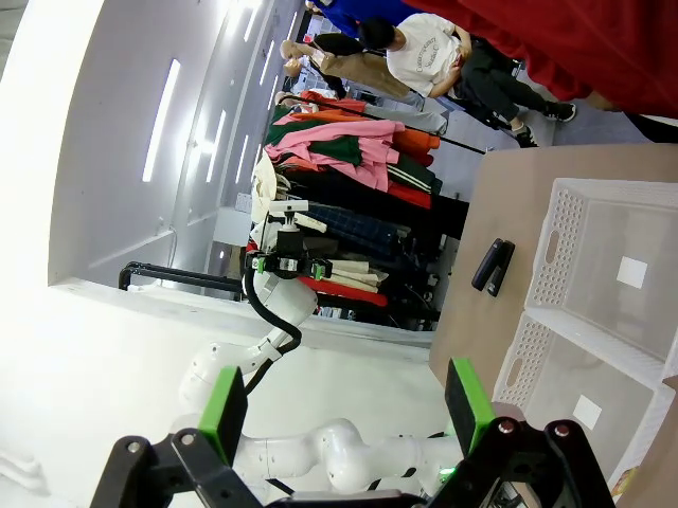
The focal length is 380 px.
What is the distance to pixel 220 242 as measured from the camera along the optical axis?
5621 millimetres

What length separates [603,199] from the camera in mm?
485

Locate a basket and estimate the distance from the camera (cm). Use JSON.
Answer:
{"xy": [557, 255], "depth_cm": 54.0}

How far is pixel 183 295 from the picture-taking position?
2.159 meters

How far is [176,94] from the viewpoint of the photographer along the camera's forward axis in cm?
284.7

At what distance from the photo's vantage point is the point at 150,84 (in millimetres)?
2296

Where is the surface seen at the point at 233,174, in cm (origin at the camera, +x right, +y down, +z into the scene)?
(-163.3, -131.7, 565.6)

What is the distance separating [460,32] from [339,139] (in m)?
0.868

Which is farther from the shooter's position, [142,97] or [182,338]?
[142,97]

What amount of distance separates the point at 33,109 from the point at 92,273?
1101 millimetres

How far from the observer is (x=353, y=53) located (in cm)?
247.4

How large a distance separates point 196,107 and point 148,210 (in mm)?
1268

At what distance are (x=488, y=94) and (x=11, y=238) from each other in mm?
2491

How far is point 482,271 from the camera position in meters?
0.750

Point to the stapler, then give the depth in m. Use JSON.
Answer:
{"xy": [493, 266], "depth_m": 0.740}

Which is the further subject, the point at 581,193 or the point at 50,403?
the point at 50,403

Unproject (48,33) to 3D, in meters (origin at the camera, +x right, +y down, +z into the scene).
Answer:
(-1.475, -1.145, 1.272)

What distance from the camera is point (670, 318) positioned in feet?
1.112
